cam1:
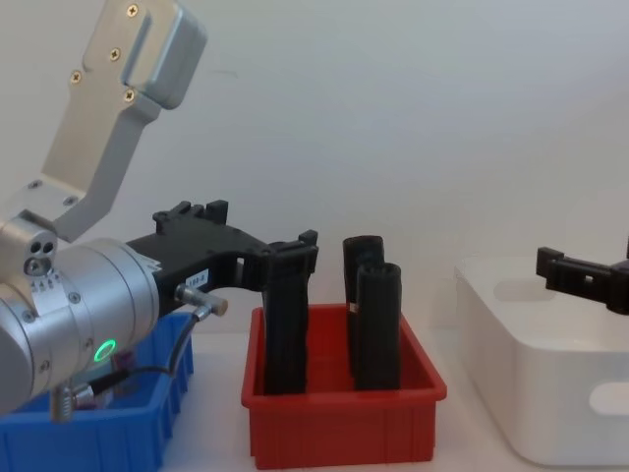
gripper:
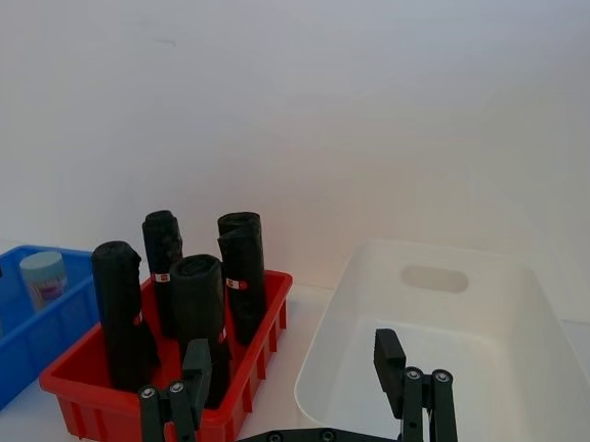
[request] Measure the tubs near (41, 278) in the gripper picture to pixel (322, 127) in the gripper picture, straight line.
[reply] 41.1cm
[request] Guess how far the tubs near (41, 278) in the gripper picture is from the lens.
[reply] 50.4cm
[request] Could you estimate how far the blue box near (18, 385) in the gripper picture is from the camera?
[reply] 41.1cm
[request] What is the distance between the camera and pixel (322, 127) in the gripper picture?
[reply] 53.1cm
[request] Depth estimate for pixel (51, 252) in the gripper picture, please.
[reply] 53.4cm
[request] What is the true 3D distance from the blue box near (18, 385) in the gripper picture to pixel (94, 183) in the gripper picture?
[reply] 34.2cm
